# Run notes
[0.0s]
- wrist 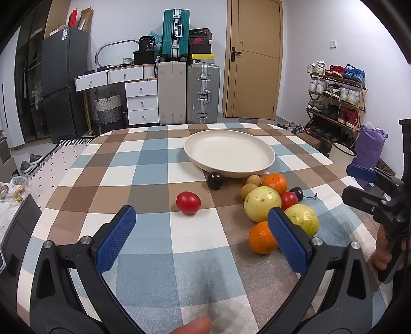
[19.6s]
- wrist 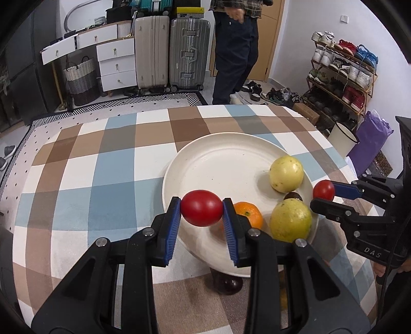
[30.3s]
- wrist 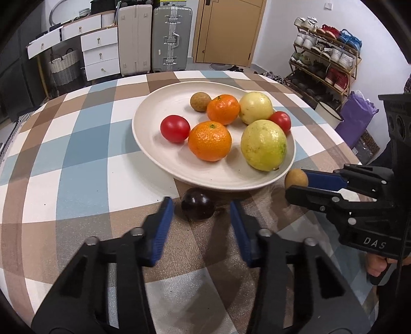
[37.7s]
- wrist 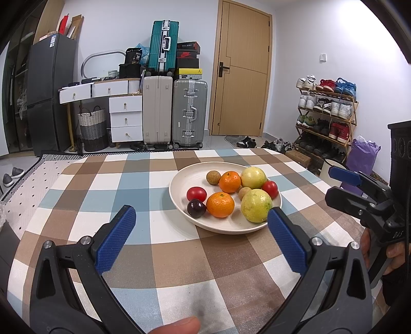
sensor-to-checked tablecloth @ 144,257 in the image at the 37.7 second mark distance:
186 mm
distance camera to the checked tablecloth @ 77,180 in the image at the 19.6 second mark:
211 mm
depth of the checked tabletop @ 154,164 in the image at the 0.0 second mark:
364 mm
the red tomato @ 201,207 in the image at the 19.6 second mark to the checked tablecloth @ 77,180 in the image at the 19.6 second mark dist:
241 mm
